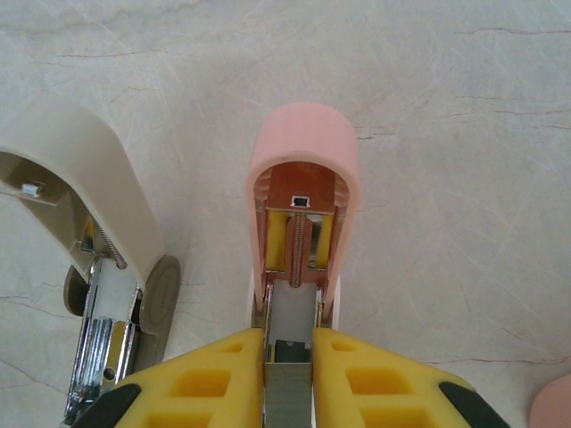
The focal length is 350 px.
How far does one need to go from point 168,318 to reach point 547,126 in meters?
0.153

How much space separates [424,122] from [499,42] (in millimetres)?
42

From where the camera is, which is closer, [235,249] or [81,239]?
[81,239]

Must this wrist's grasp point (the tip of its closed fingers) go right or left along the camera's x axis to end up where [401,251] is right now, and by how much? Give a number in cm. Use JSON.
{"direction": "right", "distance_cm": 4.2}

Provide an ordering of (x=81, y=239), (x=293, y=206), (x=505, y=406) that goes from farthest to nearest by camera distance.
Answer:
1. (x=505, y=406)
2. (x=81, y=239)
3. (x=293, y=206)

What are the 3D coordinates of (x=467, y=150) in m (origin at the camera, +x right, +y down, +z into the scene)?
(0.068, -0.024, 0.127)

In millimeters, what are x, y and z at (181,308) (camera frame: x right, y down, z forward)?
(-36, 34, 128)

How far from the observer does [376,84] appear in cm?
13.1

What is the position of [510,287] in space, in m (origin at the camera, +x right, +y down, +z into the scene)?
(0.081, 0.025, 0.122)

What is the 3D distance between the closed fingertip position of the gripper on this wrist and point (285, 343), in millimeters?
12

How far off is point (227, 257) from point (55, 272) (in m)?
0.066

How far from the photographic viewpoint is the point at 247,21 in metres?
0.136

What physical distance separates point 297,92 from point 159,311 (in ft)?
0.303

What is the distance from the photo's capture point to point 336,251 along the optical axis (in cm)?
8.1

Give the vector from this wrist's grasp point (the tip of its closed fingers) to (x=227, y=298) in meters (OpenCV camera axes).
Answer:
(-0.021, -0.005, 0.034)

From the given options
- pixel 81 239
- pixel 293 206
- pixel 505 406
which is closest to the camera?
pixel 293 206

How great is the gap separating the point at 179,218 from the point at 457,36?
4.91 inches

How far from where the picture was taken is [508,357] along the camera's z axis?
0.120 m

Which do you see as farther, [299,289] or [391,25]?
[391,25]

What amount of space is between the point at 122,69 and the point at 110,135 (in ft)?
0.266

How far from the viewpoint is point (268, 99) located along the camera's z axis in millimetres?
133

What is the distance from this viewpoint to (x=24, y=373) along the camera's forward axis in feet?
0.423

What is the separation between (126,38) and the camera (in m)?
0.138

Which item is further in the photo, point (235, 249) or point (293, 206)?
point (235, 249)

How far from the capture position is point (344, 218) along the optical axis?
2.74 inches

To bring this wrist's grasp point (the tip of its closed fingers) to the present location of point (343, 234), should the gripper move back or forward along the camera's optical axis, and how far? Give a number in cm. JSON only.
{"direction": "back", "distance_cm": 1.9}

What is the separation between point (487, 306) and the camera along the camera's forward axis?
122 millimetres
